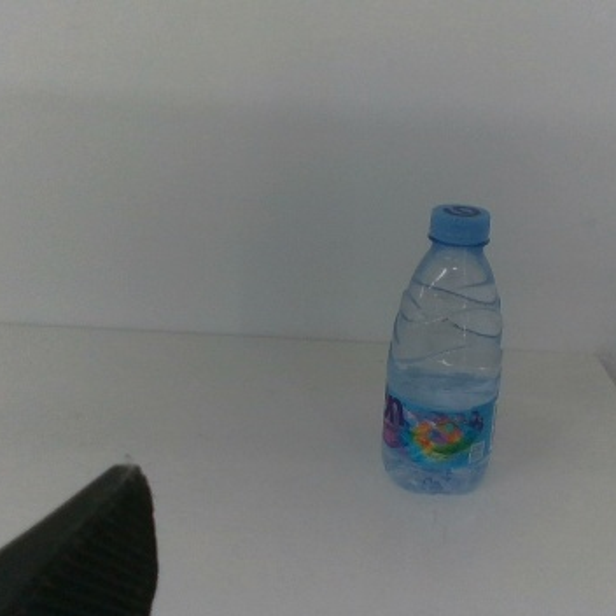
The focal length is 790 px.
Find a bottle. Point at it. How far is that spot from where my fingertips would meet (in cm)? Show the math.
Where the fingertips would meet: pixel (399, 525), depth ≈ 11.9 cm
Bottle: pixel (447, 352), depth ≈ 43.5 cm
Ahead = object depth − fingertip depth = 43.5 − 11.9 = 31.6 cm
Right of the fingertips ≈ 4.4 cm
Down from the fingertips ≈ -1.1 cm
Total distance = √(ahead² + right² + down²) = √(31.6² + 4.4² + (-1.1)²) = 31.9 cm
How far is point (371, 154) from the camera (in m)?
0.602
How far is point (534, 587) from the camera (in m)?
0.410
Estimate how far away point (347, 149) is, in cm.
60.1
